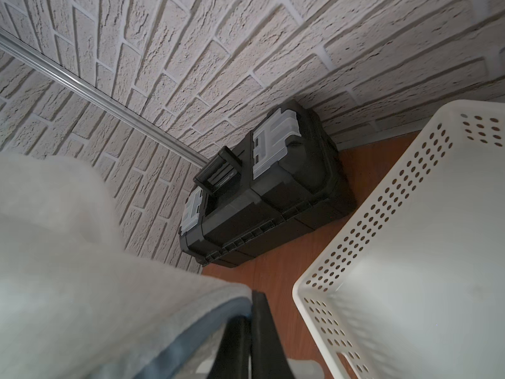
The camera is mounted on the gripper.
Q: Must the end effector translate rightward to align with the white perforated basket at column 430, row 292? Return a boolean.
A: true
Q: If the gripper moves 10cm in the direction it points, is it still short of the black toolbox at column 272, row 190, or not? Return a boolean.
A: true
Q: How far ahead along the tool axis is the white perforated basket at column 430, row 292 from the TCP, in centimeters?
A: ~12.7cm
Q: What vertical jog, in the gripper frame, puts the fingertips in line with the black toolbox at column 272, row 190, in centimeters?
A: down 7.8cm
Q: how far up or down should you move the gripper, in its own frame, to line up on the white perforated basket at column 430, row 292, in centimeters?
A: down 14.9cm
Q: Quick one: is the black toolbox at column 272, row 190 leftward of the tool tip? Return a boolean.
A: false
